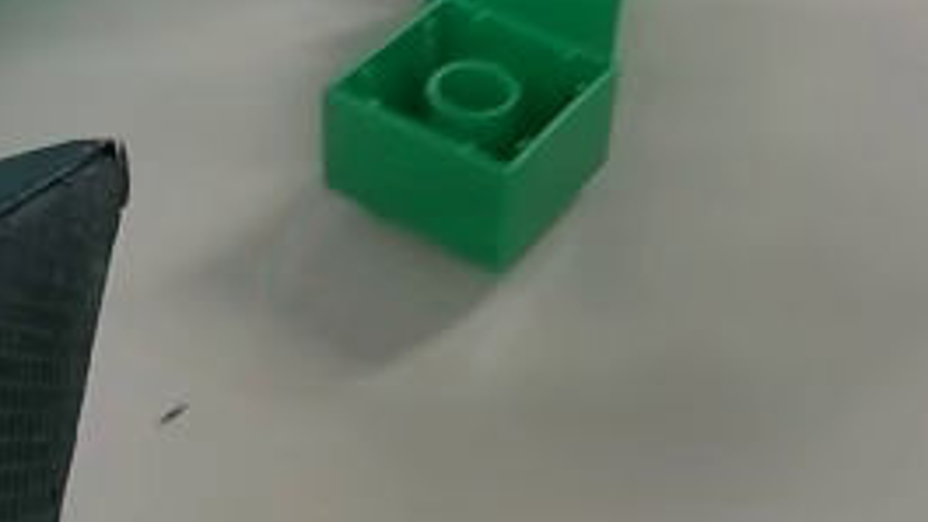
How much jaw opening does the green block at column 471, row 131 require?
Roughly 0.037 m.
